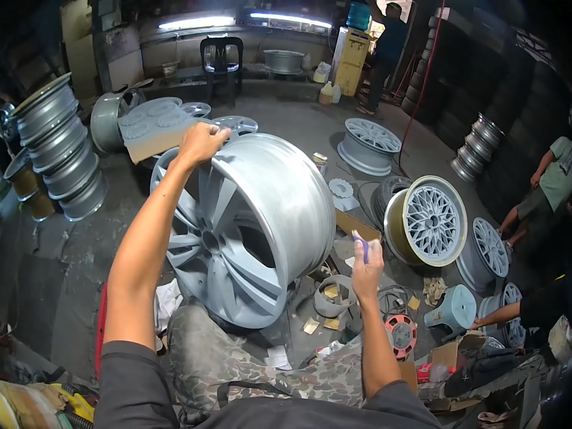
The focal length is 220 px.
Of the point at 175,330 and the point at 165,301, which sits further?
the point at 165,301

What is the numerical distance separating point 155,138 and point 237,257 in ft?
2.620

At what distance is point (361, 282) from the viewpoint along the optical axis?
0.432 metres

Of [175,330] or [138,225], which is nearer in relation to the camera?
[138,225]

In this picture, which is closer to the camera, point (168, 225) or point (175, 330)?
point (168, 225)

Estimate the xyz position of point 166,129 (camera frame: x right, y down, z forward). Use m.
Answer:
(-0.608, -0.447, 0.951)

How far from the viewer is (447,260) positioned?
0.938m

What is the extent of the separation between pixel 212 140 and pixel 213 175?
0.073 meters

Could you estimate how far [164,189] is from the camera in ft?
0.998

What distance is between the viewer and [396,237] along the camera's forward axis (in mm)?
1037

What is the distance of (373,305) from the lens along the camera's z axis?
0.415 metres

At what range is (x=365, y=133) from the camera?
5.145 feet

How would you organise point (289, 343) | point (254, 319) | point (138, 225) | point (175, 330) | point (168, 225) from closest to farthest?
point (138, 225) < point (168, 225) < point (175, 330) < point (254, 319) < point (289, 343)

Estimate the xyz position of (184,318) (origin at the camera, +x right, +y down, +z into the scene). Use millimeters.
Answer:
(-234, 243, 431)

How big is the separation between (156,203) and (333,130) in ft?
6.517

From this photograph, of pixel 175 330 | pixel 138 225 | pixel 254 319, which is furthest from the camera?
pixel 254 319

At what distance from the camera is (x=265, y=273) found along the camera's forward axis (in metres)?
0.463

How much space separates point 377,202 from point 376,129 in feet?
2.502

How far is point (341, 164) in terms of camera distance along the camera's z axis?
161.5 cm

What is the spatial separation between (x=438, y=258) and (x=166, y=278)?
1.368 m

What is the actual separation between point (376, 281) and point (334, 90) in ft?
8.511

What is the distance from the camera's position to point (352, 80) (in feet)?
7.878

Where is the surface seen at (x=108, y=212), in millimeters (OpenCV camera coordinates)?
(-1142, -29, 1079)
